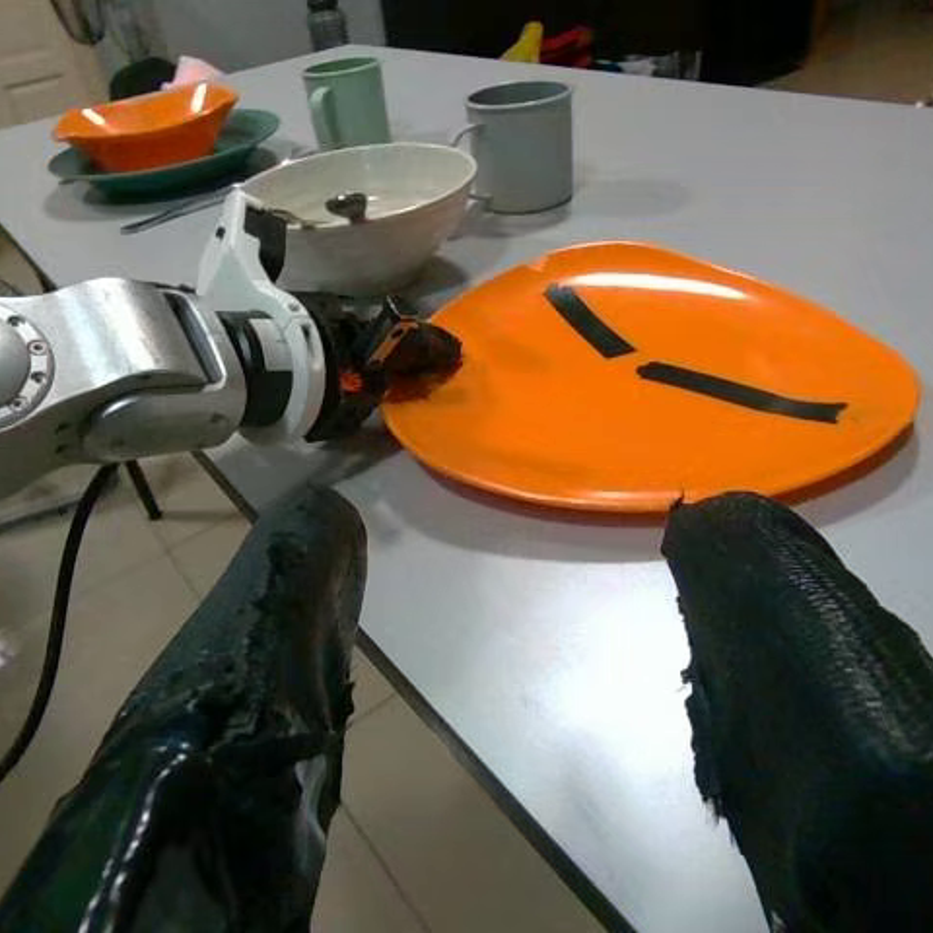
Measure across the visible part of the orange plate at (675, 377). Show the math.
True size ≈ 20.0 cm
Edge pixels: (453, 377), (914, 377)
Size in pixels = 914 − 453 = 461 px
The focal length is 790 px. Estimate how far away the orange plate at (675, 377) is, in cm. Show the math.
Depth = focal length × true size ÷ size in pixels = 790 × 20.0 ÷ 461 = 34.3 cm
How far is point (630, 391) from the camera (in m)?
0.363
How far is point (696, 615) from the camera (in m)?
0.080
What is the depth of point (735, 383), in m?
0.355
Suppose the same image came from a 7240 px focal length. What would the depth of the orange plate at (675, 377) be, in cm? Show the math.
Depth = focal length × true size ÷ size in pixels = 7240 × 20.0 ÷ 461 = 314.1 cm
